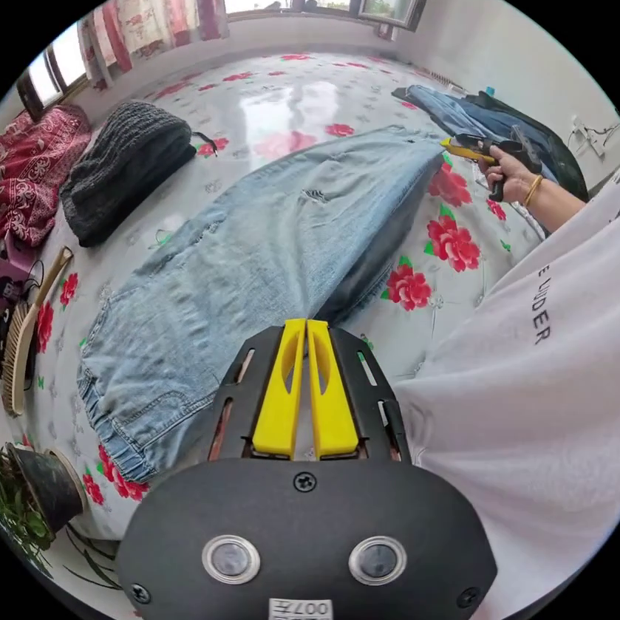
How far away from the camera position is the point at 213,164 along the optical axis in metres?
0.378

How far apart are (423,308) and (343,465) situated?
0.318 m

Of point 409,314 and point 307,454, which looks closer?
point 307,454

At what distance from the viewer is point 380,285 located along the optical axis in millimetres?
317

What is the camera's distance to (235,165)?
376 millimetres

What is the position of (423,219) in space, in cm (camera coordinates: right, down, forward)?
(22.8, -18.3, 36.1)

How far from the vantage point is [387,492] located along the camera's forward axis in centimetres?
4.0

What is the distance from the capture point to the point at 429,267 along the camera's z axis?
33.2 centimetres

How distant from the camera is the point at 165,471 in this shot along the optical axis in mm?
204

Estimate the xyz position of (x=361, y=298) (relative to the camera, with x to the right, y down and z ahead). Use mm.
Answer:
(78, -18, 307)

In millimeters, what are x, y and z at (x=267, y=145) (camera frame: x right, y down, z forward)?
(-98, -391, 400)

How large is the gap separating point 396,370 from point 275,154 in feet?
1.608

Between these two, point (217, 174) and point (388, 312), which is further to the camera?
point (217, 174)

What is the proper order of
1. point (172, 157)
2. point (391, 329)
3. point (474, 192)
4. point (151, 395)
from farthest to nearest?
1. point (474, 192)
2. point (172, 157)
3. point (391, 329)
4. point (151, 395)

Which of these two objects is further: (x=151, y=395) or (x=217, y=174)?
(x=217, y=174)

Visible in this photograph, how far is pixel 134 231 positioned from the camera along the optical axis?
322 mm

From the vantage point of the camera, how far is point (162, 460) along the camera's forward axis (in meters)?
0.203

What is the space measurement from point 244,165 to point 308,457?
21.39 inches

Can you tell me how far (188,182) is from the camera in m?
0.360

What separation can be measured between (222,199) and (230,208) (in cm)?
3.4

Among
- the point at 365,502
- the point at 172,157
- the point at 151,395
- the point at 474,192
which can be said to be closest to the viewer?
the point at 365,502

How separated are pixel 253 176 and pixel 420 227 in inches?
13.54

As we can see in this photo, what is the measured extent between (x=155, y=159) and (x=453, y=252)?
65.0 cm
